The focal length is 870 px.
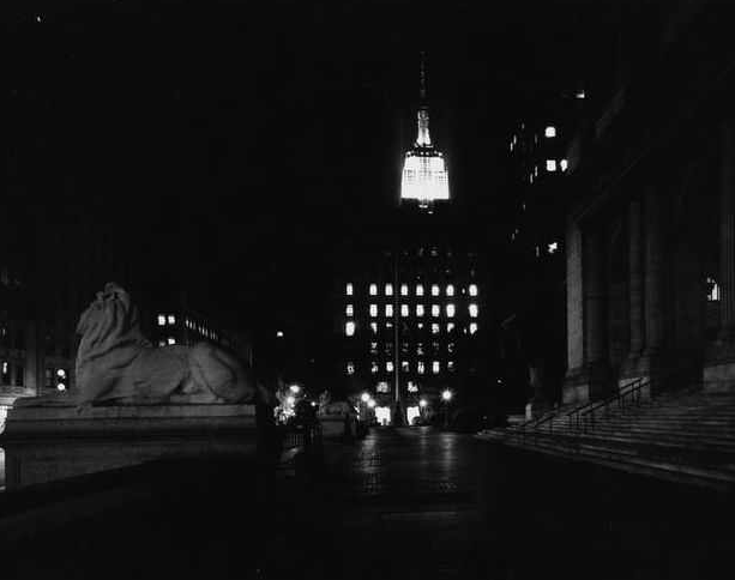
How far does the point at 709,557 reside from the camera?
8.18m

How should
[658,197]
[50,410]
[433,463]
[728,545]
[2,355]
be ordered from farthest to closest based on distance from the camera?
1. [2,355]
2. [658,197]
3. [433,463]
4. [50,410]
5. [728,545]

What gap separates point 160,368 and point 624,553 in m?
6.82

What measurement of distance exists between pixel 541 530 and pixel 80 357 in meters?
6.63

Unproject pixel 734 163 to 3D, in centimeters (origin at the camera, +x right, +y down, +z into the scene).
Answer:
(1297, -447, 3066)

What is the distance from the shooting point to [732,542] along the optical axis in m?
9.14

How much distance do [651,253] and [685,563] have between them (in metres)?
34.7

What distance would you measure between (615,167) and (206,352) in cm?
3637

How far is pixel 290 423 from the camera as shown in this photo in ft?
109

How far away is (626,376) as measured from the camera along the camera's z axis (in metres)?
41.8

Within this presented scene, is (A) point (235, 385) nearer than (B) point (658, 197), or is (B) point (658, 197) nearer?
(A) point (235, 385)

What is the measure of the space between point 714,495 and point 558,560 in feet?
24.3

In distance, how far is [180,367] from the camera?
484 inches

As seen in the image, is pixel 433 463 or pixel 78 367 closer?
pixel 78 367

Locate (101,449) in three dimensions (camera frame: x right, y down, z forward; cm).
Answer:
(-360, 216, 1169)

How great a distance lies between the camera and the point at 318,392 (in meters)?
65.9

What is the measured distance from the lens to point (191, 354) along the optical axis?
12.3 m

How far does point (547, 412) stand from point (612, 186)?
12859 millimetres

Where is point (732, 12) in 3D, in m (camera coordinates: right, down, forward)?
(12.28, -9.35, 29.22)

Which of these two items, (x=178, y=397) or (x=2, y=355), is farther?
(x=2, y=355)

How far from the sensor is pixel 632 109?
39.2 meters

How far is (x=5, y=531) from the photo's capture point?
4916 mm

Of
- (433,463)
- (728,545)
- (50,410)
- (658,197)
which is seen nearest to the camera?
(728,545)
